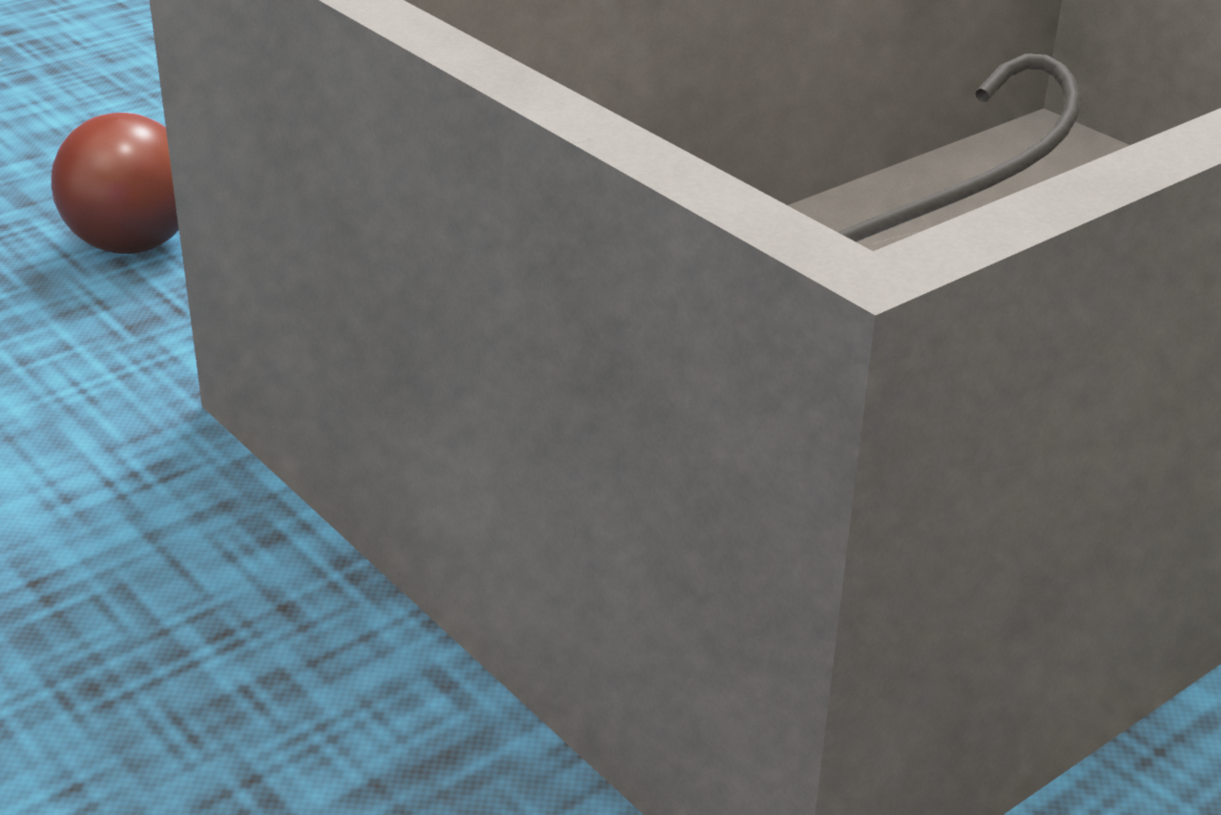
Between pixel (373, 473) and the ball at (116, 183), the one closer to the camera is pixel (373, 473).
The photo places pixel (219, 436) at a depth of 40 centimeters.
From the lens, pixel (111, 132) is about 45 centimeters away.
